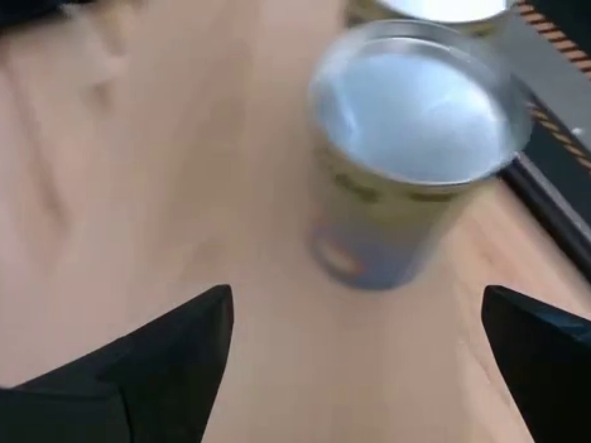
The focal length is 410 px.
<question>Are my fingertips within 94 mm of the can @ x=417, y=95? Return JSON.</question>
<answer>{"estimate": true}</answer>
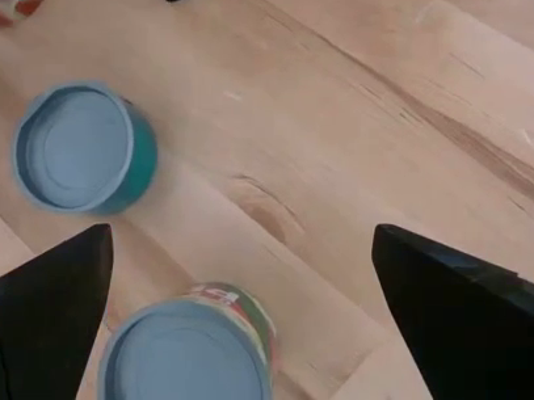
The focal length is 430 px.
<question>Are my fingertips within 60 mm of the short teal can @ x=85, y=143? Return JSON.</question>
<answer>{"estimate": false}</answer>
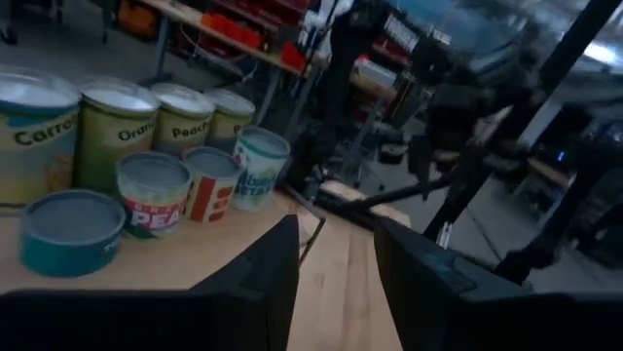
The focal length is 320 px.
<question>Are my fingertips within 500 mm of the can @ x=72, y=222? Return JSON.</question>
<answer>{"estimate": true}</answer>
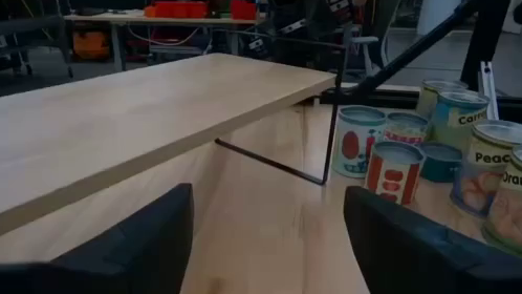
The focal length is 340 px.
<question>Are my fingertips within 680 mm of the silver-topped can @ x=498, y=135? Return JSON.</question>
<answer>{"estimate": true}</answer>
